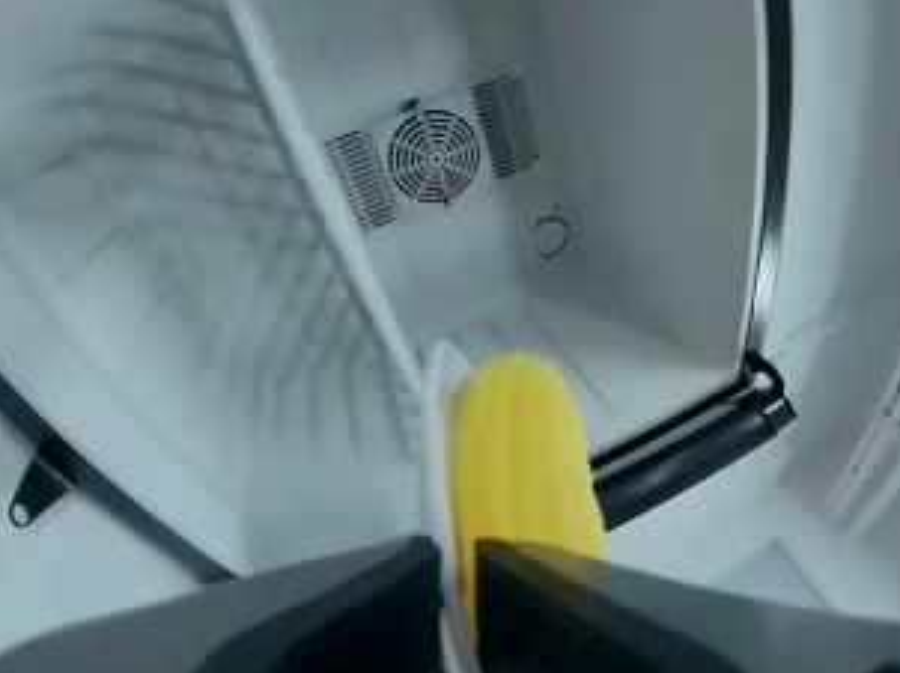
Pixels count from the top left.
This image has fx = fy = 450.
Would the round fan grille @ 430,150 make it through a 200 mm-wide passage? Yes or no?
Yes

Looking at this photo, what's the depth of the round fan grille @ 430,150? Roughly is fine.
35 cm

